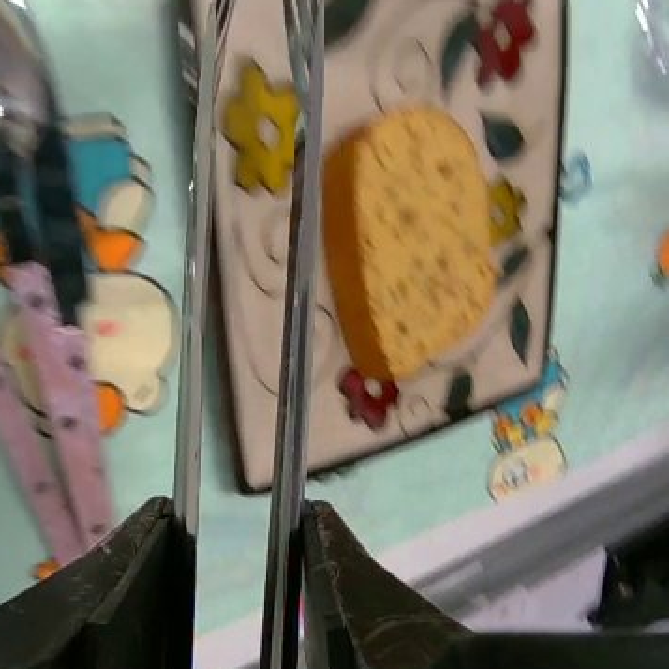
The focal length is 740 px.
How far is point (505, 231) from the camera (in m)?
0.379
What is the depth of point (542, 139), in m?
0.372
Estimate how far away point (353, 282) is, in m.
0.314
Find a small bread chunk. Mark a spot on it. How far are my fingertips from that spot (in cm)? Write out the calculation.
Where the fingertips would meet: pixel (238, 517), depth ≈ 14.9 cm
Small bread chunk: pixel (405, 188), depth ≈ 30.6 cm
Forward = object depth - fingertip depth = 30.6 - 14.9 = 15.7 cm
Right of the fingertips ≈ 6.4 cm
Down from the fingertips ≈ -11.9 cm
Straight-line distance = √(forward² + right² + down²) = √(15.7² + 6.4² + (-11.9)²) = 20.7 cm
